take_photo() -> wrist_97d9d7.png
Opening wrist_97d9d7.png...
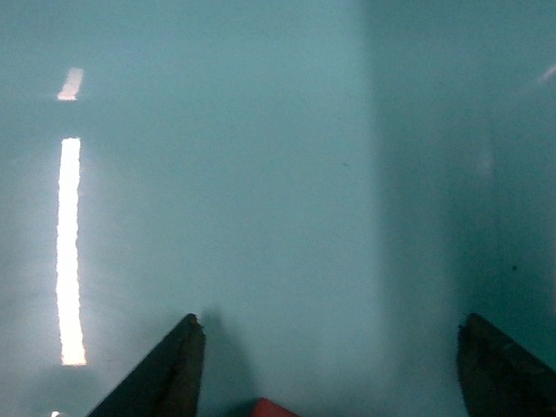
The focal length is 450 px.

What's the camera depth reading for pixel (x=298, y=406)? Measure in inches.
4.0 in
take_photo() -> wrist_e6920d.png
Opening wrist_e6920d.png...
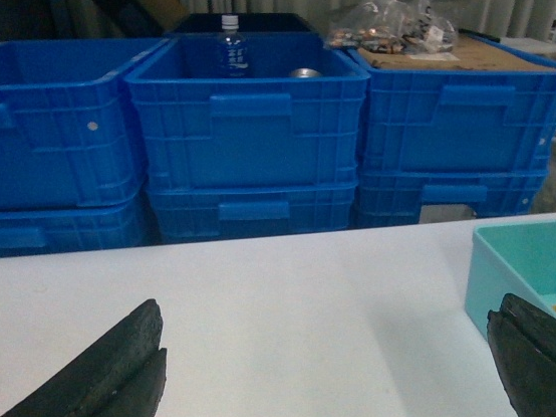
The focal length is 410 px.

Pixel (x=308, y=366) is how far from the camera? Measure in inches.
15.1 in
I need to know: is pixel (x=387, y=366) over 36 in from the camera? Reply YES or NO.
NO
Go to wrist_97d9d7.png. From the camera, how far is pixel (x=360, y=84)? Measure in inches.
4.3 in
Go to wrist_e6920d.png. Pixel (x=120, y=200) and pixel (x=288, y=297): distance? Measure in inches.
10.2 in
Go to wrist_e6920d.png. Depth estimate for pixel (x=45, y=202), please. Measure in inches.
21.2 in
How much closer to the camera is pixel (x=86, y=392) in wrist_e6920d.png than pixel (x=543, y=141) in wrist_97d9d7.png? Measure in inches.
1.5 in
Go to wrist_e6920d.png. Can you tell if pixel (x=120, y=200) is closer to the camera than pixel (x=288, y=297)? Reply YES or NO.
NO
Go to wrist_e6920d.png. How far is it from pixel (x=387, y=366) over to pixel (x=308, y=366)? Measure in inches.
2.9 in
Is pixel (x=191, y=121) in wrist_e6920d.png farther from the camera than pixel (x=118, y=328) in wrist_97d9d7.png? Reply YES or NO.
YES
